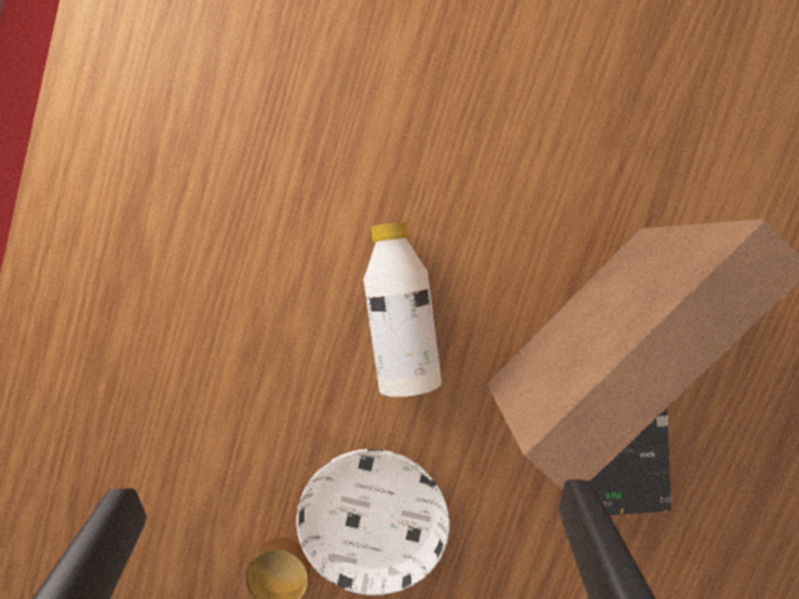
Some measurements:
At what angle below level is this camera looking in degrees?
about 83°
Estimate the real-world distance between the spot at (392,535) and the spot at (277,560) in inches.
about 4.4 inches
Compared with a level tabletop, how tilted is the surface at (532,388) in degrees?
about 90°
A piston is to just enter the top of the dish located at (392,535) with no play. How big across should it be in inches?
about 5.3 inches
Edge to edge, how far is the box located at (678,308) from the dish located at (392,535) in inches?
about 3.6 inches
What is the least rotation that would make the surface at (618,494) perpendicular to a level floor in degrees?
about 90°
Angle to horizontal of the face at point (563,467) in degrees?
about 0°
